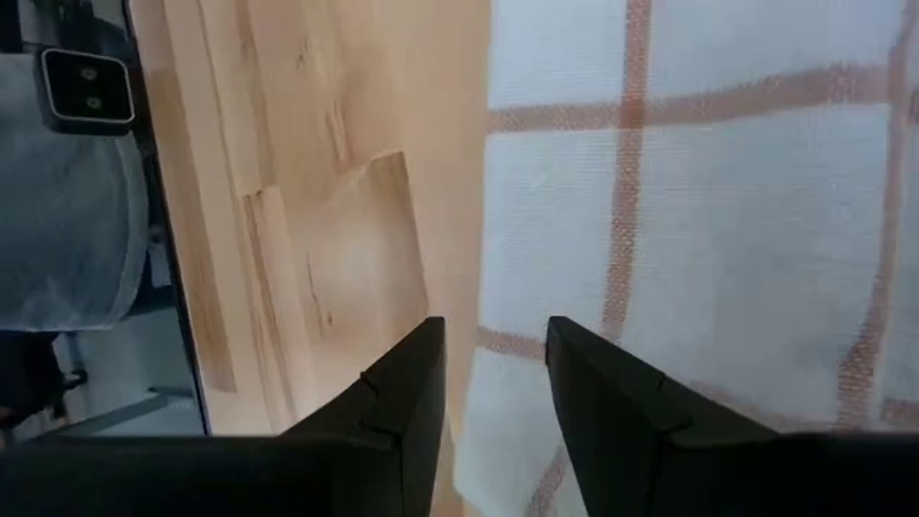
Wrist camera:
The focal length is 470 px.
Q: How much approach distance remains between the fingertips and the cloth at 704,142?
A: approx. 26 mm
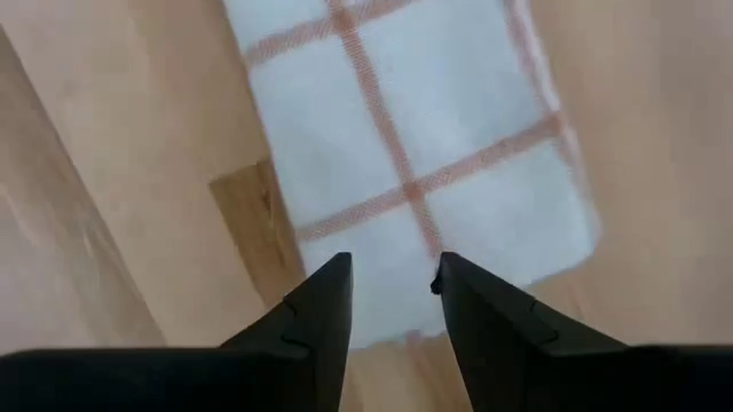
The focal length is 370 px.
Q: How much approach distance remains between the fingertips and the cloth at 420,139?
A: approx. 46 mm
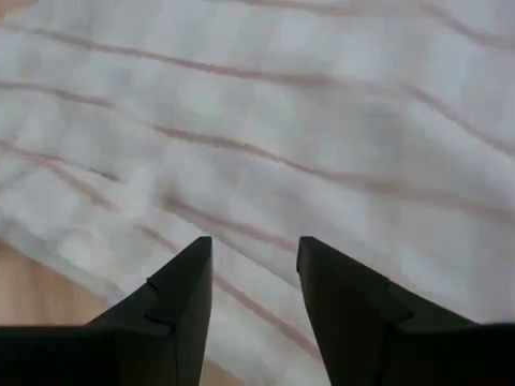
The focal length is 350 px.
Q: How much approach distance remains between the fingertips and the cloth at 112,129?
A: approx. 193 mm
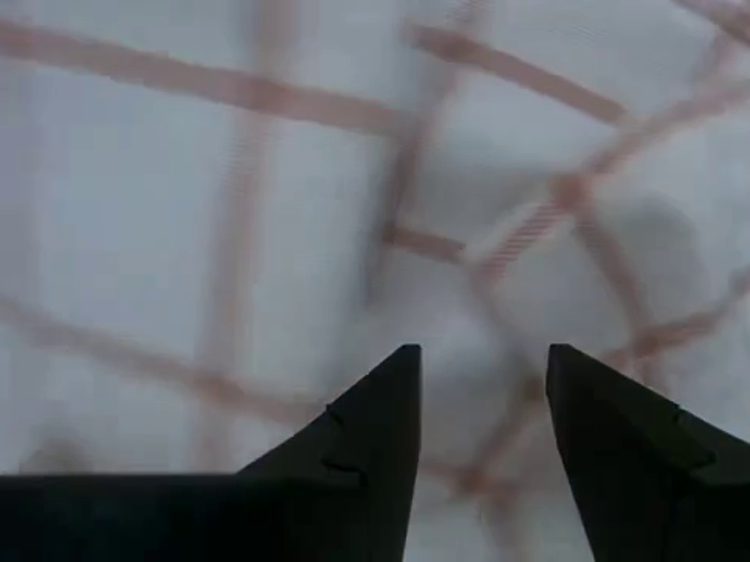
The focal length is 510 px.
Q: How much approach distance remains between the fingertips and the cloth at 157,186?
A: approx. 37 mm
